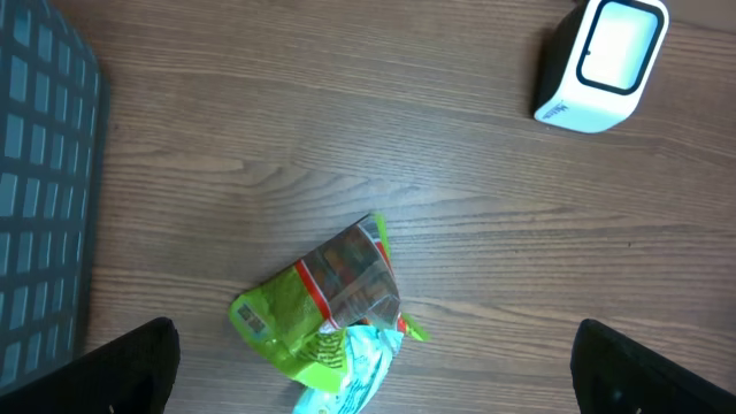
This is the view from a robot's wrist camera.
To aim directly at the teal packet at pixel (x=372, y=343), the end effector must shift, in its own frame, down.
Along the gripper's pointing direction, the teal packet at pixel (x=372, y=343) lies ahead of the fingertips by 190 millimetres.
